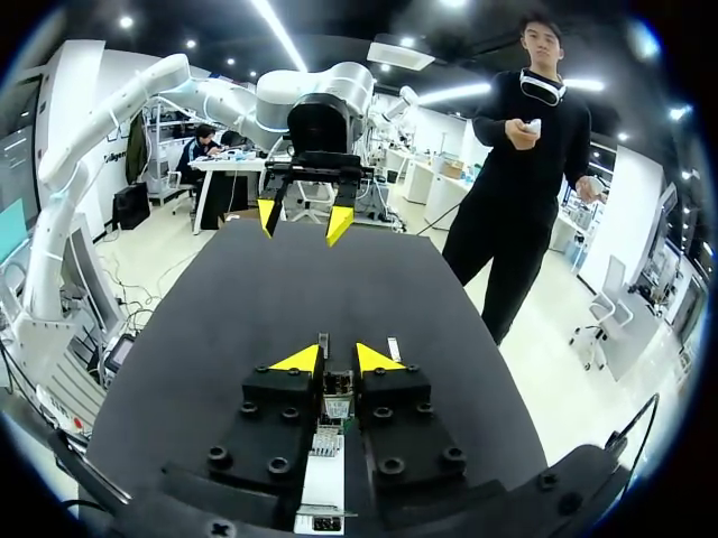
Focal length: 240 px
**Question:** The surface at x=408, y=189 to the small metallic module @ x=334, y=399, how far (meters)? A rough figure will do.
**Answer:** 4.09 meters

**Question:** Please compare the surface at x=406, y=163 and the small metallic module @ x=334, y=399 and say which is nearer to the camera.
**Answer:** the small metallic module @ x=334, y=399

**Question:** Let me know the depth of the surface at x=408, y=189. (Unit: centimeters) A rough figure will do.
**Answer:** 383 centimeters

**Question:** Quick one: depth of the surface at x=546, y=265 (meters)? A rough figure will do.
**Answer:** 2.62 meters

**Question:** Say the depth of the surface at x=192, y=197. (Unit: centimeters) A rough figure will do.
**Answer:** 262 centimeters

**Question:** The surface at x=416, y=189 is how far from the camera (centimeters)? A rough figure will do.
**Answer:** 377 centimeters

